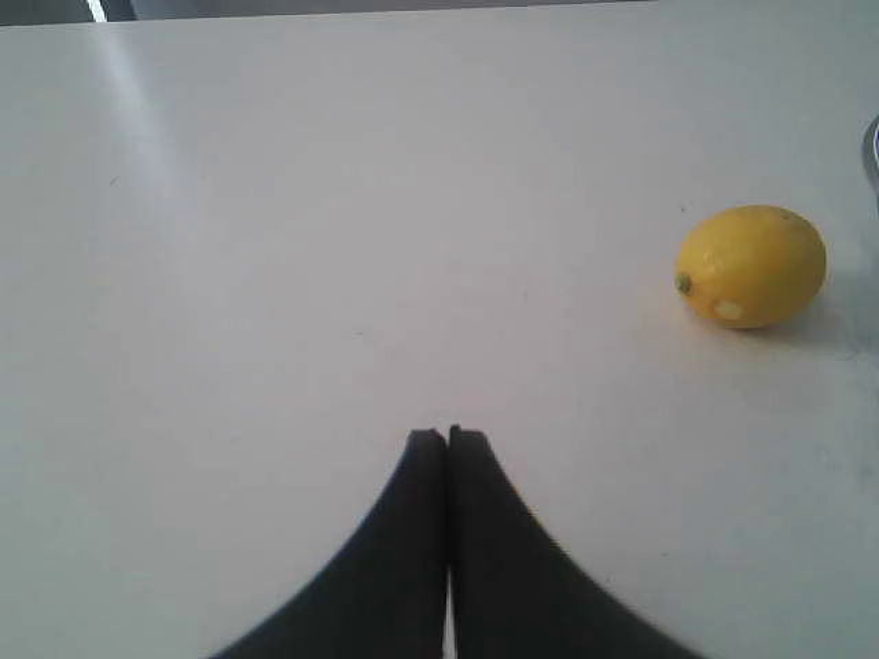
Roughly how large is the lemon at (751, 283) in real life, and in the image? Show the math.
Real size ~ 5.5 cm
Edges: (751, 205), (751, 328)
Size in pixels = 328 - 205 = 123 px
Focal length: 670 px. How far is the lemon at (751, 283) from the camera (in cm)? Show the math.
Distance = focal length * real size / size in pixels = 670 * 5.5 / 123 = 30.0 cm
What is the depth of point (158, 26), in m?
0.662
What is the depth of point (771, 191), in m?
0.406
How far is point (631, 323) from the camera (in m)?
0.327
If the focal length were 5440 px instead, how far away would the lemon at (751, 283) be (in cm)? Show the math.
Distance = focal length * real size / size in pixels = 5440 * 5.5 / 123 = 243.3 cm
